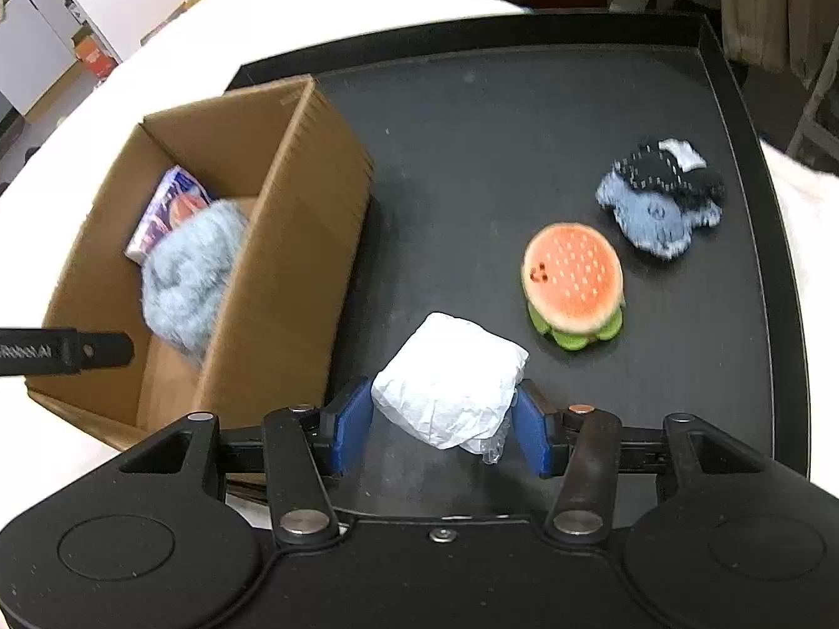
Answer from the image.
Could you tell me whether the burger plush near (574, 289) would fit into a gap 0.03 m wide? no
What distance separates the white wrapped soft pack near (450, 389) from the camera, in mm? I'd say 121 mm.
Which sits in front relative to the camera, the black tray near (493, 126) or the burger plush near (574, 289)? The burger plush is closer.
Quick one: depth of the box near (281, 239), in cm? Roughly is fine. 19 cm from the camera.
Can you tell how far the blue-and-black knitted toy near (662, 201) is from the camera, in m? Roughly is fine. It's roughly 0.23 m from the lens.
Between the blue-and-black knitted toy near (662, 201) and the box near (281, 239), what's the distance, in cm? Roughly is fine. roughly 19 cm
